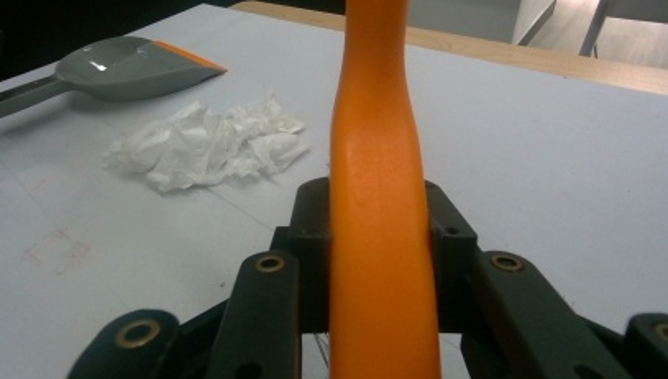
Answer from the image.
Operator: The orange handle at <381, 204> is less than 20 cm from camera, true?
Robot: Yes
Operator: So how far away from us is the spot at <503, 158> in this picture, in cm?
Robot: The camera is 27.4 cm from the spot at <503, 158>.
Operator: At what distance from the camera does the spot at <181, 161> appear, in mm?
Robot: 287 mm from the camera.
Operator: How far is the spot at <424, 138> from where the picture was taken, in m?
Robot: Estimated at 0.300 m.
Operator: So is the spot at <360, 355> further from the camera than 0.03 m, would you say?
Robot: Yes
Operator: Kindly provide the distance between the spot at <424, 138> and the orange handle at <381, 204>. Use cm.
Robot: Best guess: 23.2 cm.
